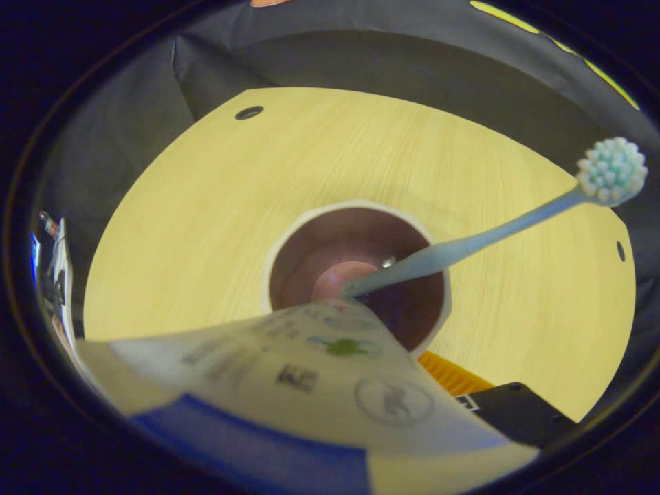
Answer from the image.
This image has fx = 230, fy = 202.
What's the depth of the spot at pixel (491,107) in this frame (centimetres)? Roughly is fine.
The camera is 23 centimetres from the spot at pixel (491,107).

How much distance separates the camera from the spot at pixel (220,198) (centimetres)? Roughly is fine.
Depth: 25 centimetres.

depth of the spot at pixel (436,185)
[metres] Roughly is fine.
That's 0.23 metres.

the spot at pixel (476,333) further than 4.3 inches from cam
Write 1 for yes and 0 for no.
1

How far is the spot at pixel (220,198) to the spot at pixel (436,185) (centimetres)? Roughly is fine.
Somewhere around 27 centimetres.

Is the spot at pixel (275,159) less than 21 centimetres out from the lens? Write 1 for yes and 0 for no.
0

